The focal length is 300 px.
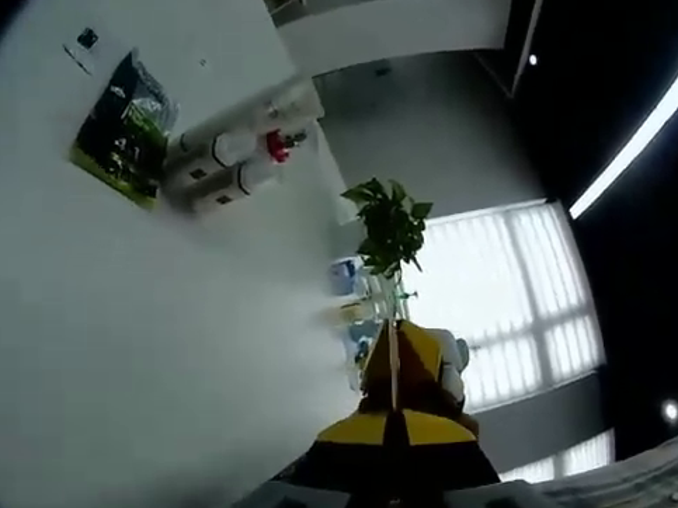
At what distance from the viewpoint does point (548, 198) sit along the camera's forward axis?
7.503 ft

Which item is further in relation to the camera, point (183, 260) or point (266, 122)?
point (183, 260)

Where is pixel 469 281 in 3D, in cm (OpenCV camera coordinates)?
(108.1, 22.2, 229.6)

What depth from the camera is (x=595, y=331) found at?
1.851m

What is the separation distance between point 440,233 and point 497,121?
4.914 ft

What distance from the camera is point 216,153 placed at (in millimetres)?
257

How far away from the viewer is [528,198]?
7.653 feet

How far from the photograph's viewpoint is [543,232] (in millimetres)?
2243

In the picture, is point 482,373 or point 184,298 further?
point 482,373

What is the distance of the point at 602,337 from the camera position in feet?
5.942

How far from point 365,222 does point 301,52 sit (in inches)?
83.84

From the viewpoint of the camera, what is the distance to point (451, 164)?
258.9 cm

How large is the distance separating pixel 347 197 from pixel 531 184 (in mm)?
2126

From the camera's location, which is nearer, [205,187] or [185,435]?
[185,435]

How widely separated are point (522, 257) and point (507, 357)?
2.911 ft

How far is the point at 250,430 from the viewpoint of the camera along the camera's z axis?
0.314m

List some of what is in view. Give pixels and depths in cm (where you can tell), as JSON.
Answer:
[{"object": "plant", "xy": [386, 223], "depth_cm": 103.5}, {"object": "brightly lit white table", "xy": [113, 383]}, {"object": "blinded window", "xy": [520, 299]}]

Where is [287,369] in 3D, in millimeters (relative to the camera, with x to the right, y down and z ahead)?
(-93, 191, 468)
